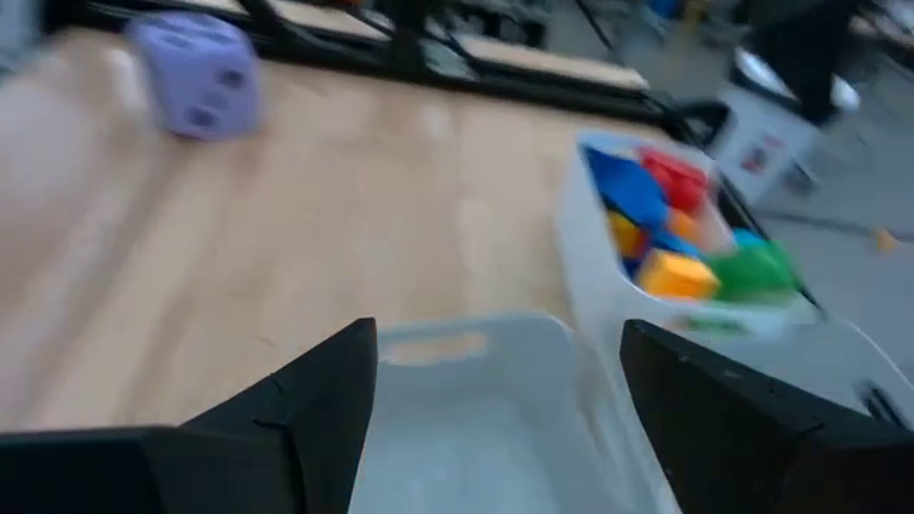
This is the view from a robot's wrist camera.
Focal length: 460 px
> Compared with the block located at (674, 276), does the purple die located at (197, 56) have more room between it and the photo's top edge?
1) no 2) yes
1)
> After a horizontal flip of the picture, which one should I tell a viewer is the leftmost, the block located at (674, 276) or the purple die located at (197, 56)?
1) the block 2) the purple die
1)
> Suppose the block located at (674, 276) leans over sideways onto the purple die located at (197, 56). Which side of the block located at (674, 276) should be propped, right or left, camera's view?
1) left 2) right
1)
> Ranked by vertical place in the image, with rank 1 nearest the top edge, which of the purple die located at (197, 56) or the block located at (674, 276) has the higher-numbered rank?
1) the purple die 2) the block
2)
